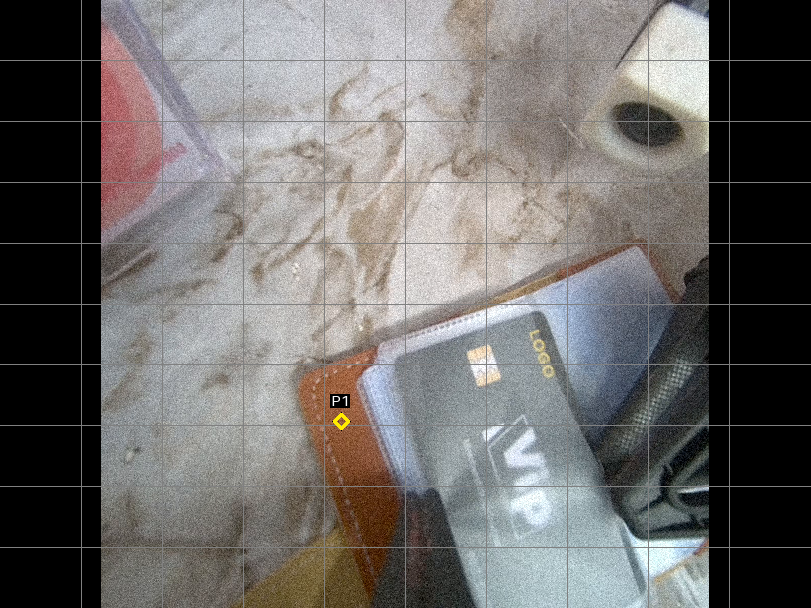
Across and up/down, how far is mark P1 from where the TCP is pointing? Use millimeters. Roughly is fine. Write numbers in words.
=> Twenty-two millimetres to the left, seventeen millimetres up
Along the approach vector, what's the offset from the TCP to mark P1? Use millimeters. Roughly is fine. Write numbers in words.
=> Seventeen millimetres
